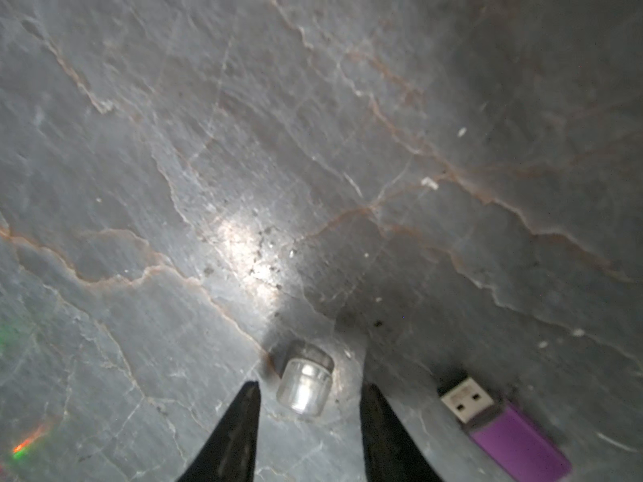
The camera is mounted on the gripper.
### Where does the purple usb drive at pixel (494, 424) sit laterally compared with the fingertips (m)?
Should be 0.057 metres to the right.

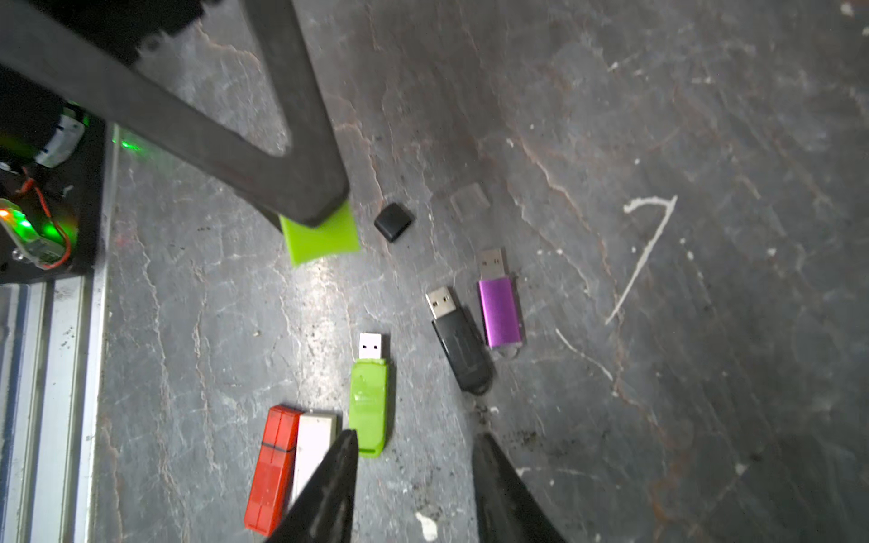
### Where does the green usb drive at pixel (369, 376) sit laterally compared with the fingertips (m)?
Should be 0.026 metres to the left.

